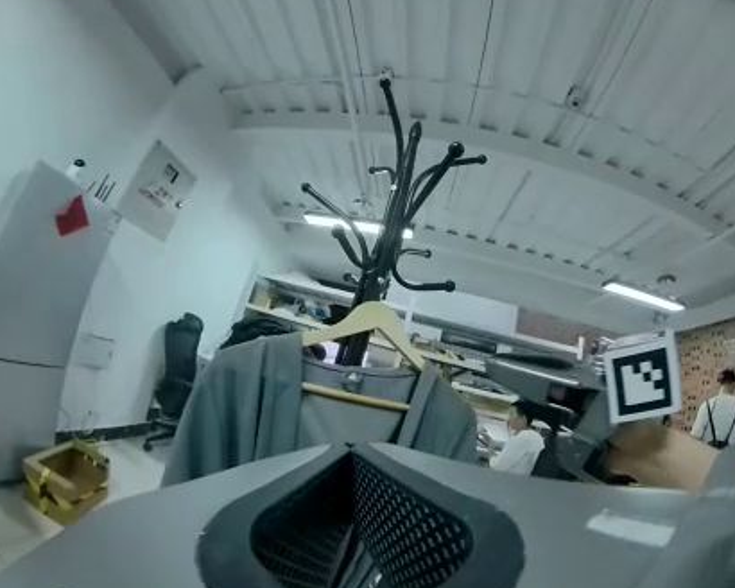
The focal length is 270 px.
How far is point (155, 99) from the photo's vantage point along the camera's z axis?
1.302m

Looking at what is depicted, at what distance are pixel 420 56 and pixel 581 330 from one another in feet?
14.155

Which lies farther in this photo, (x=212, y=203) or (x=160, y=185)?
(x=212, y=203)

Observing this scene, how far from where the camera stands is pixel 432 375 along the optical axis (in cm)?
41.1

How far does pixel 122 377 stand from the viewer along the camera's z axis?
1452 mm

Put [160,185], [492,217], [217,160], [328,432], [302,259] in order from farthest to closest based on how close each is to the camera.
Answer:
1. [302,259]
2. [492,217]
3. [217,160]
4. [160,185]
5. [328,432]

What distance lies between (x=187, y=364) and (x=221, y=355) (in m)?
2.210

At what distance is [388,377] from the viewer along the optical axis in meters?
0.400

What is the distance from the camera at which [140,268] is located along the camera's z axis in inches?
58.97

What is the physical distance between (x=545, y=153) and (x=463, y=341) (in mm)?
2087

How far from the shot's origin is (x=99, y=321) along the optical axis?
1.239 metres

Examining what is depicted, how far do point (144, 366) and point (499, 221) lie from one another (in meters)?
3.434

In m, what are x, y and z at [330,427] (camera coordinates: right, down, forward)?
(-0.046, 0.176, 0.332)

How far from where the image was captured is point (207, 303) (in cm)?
232.0

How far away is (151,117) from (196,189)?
64.7cm

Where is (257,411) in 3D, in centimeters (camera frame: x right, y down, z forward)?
(-13.7, 14.9, 30.9)

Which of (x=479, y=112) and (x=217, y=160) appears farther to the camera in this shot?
(x=217, y=160)

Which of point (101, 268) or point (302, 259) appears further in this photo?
point (302, 259)

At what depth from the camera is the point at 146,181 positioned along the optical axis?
54.07 inches

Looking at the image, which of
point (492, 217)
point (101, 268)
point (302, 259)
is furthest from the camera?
point (302, 259)

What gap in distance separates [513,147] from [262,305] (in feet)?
9.730

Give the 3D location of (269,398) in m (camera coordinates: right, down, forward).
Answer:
(-0.122, 0.133, 0.314)

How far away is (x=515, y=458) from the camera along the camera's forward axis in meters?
1.479
